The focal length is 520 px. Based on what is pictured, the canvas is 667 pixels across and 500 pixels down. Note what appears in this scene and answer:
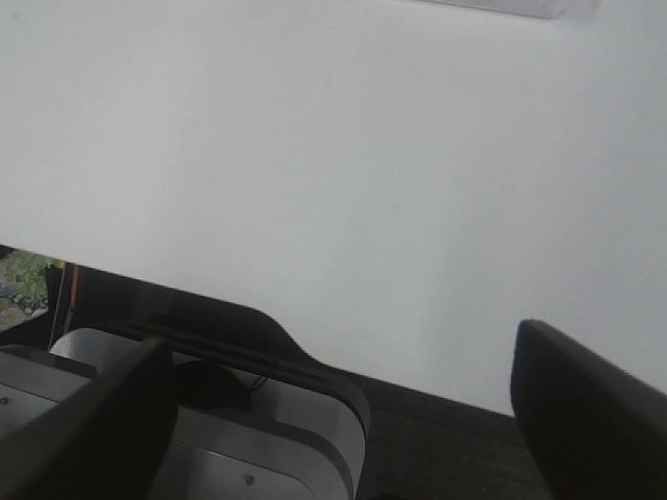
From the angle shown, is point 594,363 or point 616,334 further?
point 616,334

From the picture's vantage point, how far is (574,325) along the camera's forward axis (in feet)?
1.06

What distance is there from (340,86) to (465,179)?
0.349ft

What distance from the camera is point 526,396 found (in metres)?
0.11

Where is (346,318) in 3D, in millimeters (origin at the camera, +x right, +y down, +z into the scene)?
(9, 59, 348)

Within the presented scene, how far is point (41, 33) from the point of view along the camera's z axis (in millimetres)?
398

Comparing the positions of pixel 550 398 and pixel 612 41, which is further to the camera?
pixel 612 41

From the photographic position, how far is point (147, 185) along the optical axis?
1.235 ft

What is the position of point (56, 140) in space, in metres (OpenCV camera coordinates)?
(-0.205, -0.067, 0.391)

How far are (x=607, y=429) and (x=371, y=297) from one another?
264mm

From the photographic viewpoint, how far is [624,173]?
1.072 ft

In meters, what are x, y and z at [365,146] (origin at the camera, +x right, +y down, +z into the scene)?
(0.022, -0.057, 0.354)

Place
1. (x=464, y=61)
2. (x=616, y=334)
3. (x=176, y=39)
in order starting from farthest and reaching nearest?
1. (x=176, y=39)
2. (x=464, y=61)
3. (x=616, y=334)

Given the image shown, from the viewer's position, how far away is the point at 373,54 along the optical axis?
1.172 ft

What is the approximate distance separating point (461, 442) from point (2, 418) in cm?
87.3

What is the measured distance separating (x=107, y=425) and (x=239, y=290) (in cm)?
27.5

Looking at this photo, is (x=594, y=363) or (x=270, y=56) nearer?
(x=594, y=363)

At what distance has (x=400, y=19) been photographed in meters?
0.36

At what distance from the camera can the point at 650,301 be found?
31.9 centimetres

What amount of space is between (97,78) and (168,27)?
0.07 m

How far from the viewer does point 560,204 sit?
0.33 m

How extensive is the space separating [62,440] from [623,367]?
328 millimetres

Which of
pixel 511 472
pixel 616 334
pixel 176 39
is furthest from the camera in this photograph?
pixel 511 472
